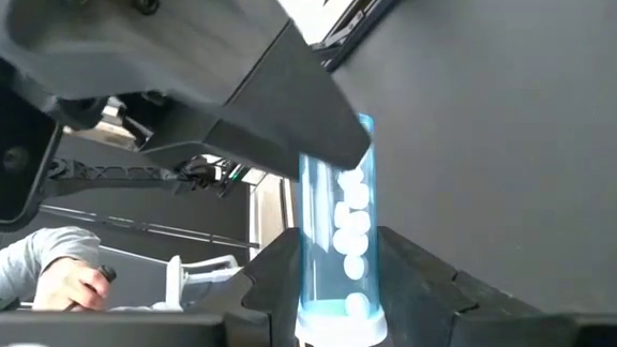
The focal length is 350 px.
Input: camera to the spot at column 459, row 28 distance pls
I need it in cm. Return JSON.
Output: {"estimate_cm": 40.9}
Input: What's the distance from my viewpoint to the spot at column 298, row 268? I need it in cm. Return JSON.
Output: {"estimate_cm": 8.7}
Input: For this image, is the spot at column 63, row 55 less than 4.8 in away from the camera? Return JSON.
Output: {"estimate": true}
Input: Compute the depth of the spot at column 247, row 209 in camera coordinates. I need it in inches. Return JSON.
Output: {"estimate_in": 104.4}
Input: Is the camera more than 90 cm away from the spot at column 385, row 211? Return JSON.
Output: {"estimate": false}
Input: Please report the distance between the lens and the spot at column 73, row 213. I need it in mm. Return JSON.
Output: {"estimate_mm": 1985}
